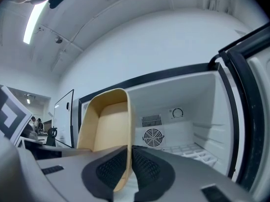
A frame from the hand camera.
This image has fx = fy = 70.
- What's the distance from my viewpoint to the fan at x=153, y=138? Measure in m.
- 0.312 m
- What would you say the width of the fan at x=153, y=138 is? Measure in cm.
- 8.5 cm
